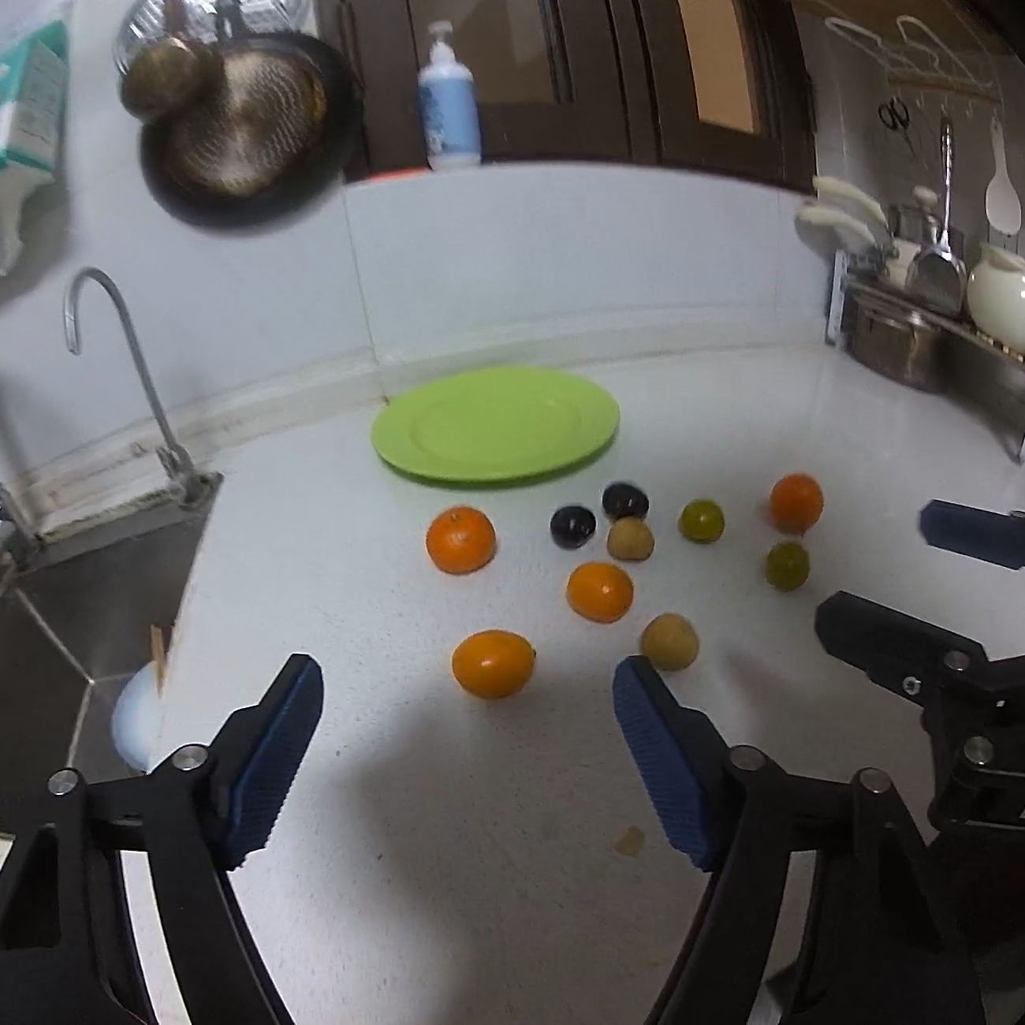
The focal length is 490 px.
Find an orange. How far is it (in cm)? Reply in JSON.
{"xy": [462, 535], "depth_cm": 27.4}
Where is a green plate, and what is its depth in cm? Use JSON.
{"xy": [497, 425], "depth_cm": 42.8}
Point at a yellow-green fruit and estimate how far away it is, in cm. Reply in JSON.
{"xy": [668, 642], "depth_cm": 20.7}
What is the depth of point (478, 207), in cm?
42.2
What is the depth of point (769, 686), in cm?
19.6
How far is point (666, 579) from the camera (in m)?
0.264
